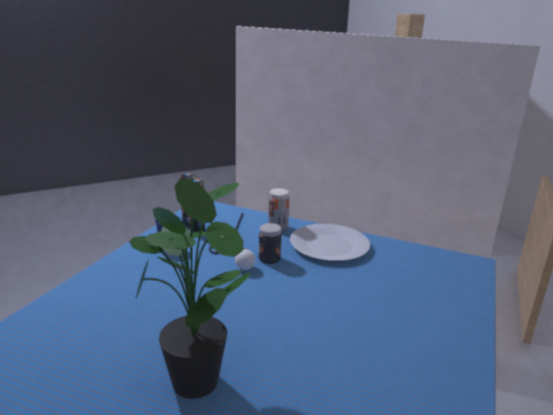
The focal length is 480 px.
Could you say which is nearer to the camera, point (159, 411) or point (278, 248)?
point (159, 411)

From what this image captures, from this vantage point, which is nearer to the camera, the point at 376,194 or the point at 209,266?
the point at 209,266

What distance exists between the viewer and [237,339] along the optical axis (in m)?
1.05

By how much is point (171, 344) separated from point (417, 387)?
48.5 centimetres

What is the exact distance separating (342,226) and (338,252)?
15.2cm

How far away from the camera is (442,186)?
173.2 cm

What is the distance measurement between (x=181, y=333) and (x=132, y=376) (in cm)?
15.3

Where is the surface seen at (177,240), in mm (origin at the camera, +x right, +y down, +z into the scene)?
(-152, 51, 733)

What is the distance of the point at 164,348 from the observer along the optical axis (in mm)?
848

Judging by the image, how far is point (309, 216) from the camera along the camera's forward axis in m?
2.00

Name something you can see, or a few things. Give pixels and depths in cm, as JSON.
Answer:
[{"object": "plate", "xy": [330, 242], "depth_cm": 148.5}, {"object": "ball", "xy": [245, 259], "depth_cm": 129.2}, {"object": "jar", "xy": [279, 207], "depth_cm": 151.3}]

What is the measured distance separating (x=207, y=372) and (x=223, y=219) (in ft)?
2.66

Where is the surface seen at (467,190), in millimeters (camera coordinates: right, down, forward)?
(691, -60, 1701)

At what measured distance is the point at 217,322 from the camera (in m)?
0.92

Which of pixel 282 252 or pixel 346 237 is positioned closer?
pixel 282 252

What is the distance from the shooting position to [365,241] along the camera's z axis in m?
1.47

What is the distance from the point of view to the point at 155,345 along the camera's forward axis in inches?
40.37

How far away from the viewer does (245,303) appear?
1179mm
